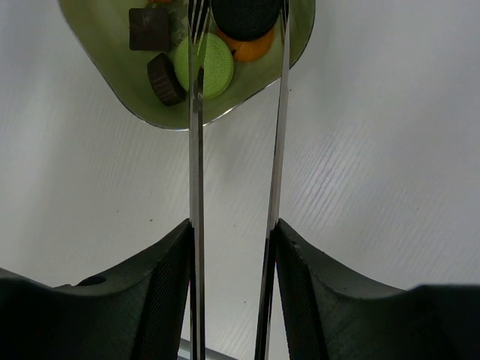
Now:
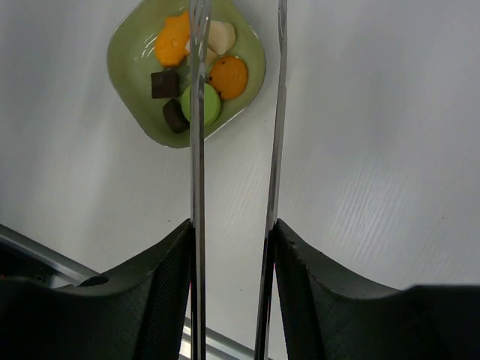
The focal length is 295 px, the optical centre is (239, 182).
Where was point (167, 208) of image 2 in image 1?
[148, 204]
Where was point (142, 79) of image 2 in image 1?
[115, 19]
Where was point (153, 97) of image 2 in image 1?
[132, 47]
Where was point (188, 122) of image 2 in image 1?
[185, 93]
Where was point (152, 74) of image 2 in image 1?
[131, 11]
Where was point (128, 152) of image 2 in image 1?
[91, 126]
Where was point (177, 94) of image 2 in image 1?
[168, 47]
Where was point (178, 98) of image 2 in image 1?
[169, 54]
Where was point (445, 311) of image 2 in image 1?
on the gripper
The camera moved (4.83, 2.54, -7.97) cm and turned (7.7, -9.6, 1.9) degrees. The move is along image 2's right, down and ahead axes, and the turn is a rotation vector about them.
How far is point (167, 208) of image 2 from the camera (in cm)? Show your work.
In image 1: (148, 204)
Lens distortion: small
Without the rotation = (148, 204) rotated by (-7.7, 9.6, -1.9) degrees = (200, 245)
Shift in y = 245 - 208 = 37 px
Pixels from centre = 245 - 182 = 63 px
Depth = (focal length × move down - pixels from centre × move ahead) / shift = (295 × 2.54 - 63 × (-7.97)) / 37 = (749.3 - (-502.11)) / 37 = 1251.41 / 37 = 33.8 cm
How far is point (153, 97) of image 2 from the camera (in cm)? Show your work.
In image 1: (132, 47)
Lens distortion: small
Without the rotation = (132, 47) rotated by (-7.7, 9.6, -1.9) degrees = (186, 100)
Shift in x = 186 - 153 = 33 px
Pixels from centre = 186 - 239 = -53 px
Depth = (focal length × move right - pixels from centre × move ahead) / shift = (295 × 4.83 - (-53) × (-7.97)) / 33 = (1424.85 - 422.41) / 33 = 1002.44 / 33 = 30.4 cm
